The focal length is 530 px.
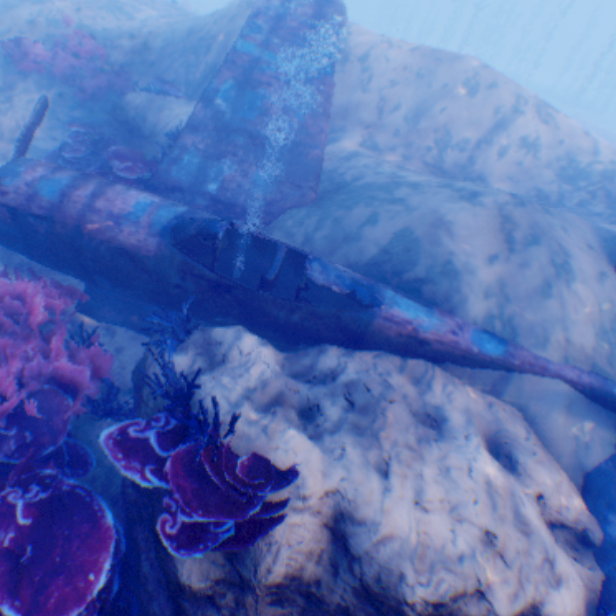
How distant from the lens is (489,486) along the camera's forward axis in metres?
5.01

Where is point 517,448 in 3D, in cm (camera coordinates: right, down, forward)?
(201, 132, 572)

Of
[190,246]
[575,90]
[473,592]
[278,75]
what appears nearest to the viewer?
[473,592]

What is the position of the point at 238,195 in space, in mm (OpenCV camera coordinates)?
(-1131, -1827, 8249)

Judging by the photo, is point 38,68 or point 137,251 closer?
point 137,251

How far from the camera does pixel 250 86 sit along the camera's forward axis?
894 centimetres

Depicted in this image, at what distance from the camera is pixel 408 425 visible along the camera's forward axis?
5186mm

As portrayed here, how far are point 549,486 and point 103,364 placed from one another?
4.98m

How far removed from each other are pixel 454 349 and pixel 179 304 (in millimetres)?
3426

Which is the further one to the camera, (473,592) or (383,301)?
(383,301)

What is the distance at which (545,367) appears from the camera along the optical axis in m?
6.25

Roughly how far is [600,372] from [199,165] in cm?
615

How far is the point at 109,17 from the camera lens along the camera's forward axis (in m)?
14.0

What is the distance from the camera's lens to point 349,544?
4.38m

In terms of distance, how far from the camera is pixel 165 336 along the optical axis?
20.8 feet

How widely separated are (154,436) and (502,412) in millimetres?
3726

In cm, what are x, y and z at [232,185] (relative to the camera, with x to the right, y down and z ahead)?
(-125, -200, 830)

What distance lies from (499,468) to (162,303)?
14.2 feet

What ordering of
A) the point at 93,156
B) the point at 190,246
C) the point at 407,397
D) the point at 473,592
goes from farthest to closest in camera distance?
the point at 93,156 > the point at 190,246 > the point at 407,397 > the point at 473,592

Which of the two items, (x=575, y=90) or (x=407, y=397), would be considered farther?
(x=575, y=90)

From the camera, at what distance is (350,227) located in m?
7.55

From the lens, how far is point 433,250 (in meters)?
6.79

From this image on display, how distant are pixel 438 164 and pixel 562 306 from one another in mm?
4790
